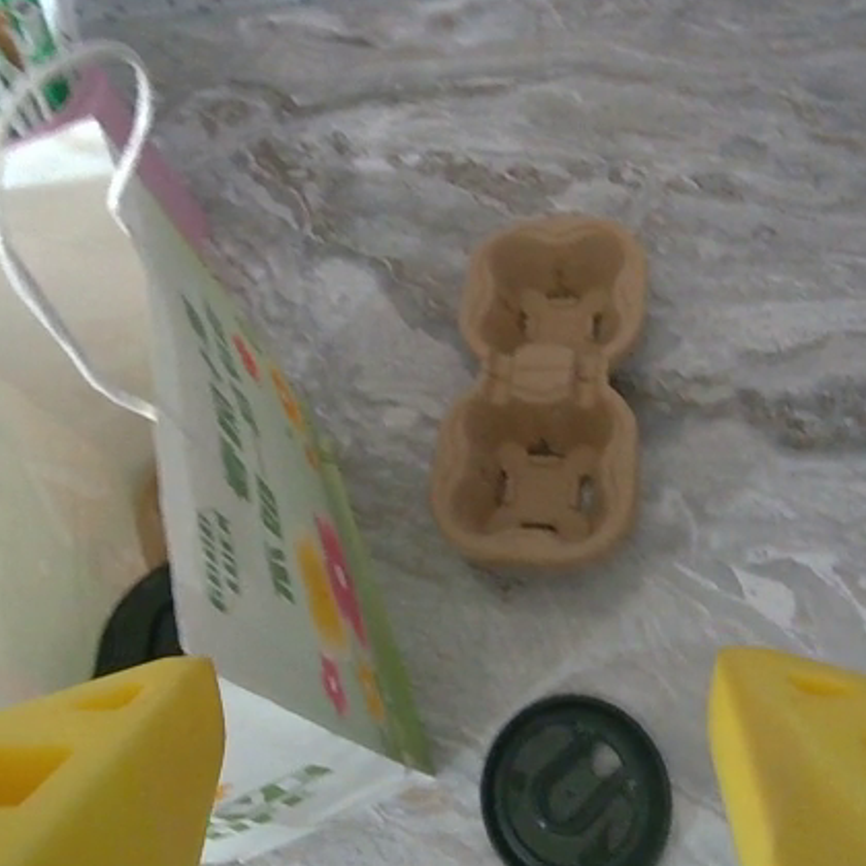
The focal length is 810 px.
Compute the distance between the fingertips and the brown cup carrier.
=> 34.7 centimetres
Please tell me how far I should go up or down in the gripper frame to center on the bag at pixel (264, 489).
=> down: 8.2 centimetres
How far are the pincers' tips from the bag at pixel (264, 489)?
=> 20.2 centimetres
